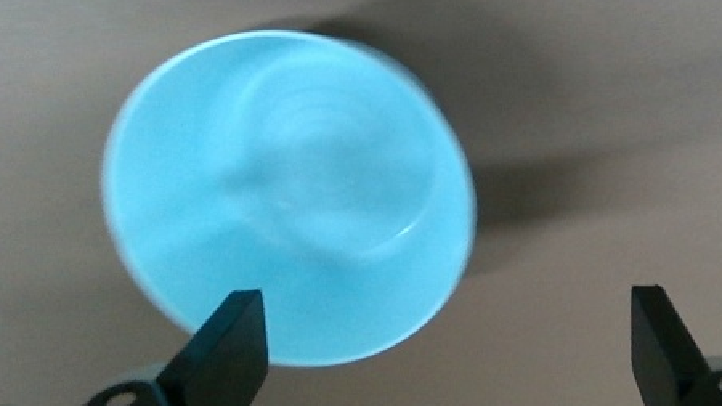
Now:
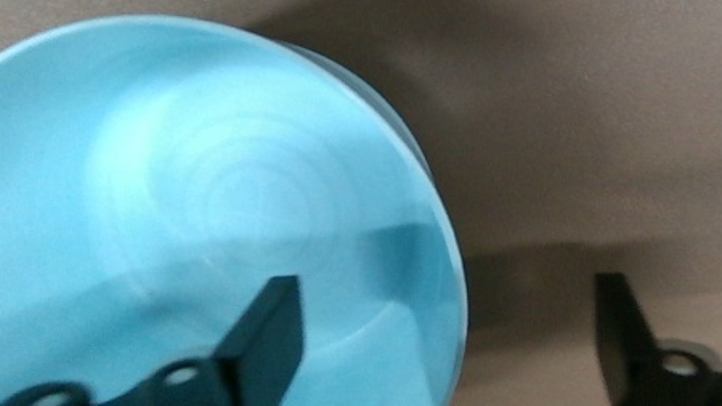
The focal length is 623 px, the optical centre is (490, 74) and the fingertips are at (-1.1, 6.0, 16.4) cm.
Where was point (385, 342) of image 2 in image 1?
[417, 240]
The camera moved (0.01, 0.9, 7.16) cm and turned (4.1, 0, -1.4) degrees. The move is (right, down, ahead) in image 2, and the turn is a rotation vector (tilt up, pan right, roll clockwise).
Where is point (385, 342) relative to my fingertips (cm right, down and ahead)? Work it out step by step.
Same point in image 1: (417, 240)
Lens distortion: small
Corrected for the turn = (417, 240) rotated by (-4.1, 0, 1.4) degrees = (411, 287)
Parallax in y = 287 − 342 = -55 px
Pixels from centre = 287 − 74 = 213 px
Depth = (focal length × move down − pixels from centre × move ahead) ÷ parallax = (623 × 0.9 − 213 × 7.16) ÷ (-55) = (560.7 − 1525.08) ÷ (-55) = -964.38 ÷ (-55) = 17.5 cm
Right of the camera = (x − centre x) × depth ÷ focal length = (385 − 490) × 17.5 ÷ 623 = -2.9 cm
Down from the camera = (y − centre y) × depth ÷ focal length = (342 − 74) × 17.5 ÷ 623 = 7.5 cm
Offset = (right, down, depth) − fingertips = (-2.9, 7.5, 17.5) − (-1.1, 6.0, 16.4) = (-1.8, 1.5, 1.1) cm
Is that point where the fingertips would close? maybe
